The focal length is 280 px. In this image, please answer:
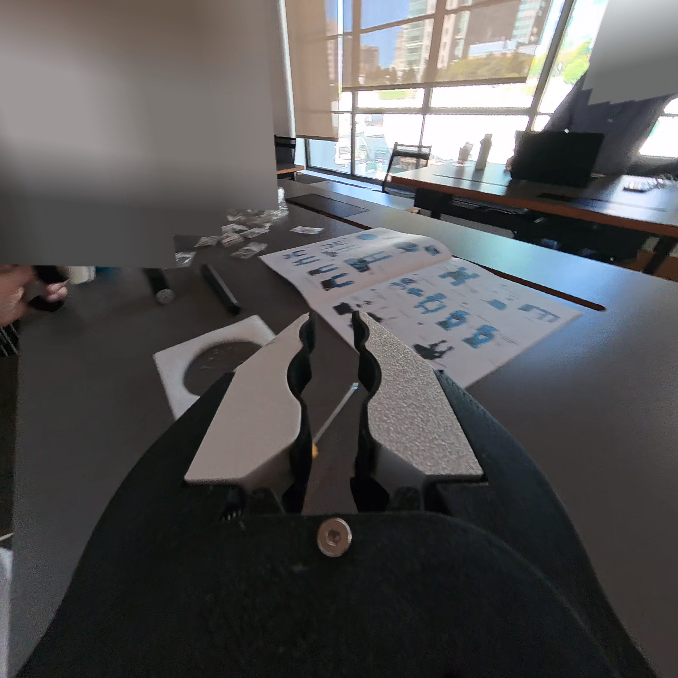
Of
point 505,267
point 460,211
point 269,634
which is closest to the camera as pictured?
point 269,634

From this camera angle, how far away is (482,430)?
0.243 feet

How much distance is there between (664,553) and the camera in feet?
0.563

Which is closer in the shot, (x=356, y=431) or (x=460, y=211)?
(x=356, y=431)

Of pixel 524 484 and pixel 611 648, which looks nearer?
pixel 611 648

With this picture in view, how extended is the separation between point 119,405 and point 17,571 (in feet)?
0.402

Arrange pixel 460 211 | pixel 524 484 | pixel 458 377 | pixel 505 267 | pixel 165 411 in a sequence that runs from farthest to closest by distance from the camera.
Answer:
1. pixel 460 211
2. pixel 505 267
3. pixel 458 377
4. pixel 165 411
5. pixel 524 484

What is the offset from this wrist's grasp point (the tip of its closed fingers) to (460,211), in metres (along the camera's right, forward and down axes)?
(0.584, 1.208, -0.598)

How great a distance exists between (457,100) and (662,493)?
4111 millimetres

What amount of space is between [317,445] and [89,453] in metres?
0.183

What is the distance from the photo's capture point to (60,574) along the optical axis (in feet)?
0.554

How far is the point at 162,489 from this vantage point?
0.061 metres

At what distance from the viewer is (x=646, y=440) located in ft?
0.752

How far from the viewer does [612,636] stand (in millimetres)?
43

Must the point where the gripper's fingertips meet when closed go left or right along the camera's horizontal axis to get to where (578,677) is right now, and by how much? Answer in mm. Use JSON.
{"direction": "right", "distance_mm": 33}

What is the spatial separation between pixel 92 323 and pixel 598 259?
249.6 cm

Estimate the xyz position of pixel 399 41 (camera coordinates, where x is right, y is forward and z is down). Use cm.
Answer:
(69.0, 326.0, -341.4)

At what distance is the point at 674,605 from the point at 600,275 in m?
0.447

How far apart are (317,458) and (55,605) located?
16.4 cm

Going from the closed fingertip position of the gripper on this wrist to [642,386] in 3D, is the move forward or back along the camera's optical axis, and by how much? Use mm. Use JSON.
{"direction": "forward", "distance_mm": 119}

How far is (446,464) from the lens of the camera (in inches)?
2.60

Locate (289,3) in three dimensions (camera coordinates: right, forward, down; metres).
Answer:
(-0.673, 3.886, -4.585)

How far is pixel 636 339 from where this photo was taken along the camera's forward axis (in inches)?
12.84

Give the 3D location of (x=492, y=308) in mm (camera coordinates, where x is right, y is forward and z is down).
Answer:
(205, 379, -41)

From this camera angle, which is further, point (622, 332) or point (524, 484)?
point (622, 332)

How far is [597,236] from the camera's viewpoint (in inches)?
39.76

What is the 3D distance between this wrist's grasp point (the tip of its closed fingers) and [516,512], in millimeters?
114
